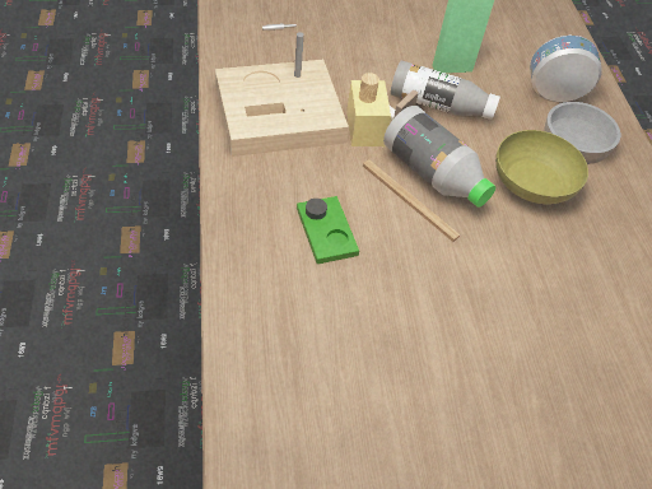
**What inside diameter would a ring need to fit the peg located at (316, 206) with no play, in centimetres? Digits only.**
2

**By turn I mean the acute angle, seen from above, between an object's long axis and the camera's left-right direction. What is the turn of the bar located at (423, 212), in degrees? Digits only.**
48

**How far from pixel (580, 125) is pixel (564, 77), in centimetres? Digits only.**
6

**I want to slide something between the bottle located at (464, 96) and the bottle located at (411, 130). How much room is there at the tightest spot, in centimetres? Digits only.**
4

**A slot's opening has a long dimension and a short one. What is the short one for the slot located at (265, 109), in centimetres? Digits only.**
2

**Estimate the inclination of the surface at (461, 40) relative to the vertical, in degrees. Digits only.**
0

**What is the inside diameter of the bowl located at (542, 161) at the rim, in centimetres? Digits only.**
10

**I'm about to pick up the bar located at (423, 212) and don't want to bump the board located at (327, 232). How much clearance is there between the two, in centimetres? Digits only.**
6

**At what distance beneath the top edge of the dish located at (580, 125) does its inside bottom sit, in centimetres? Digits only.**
2

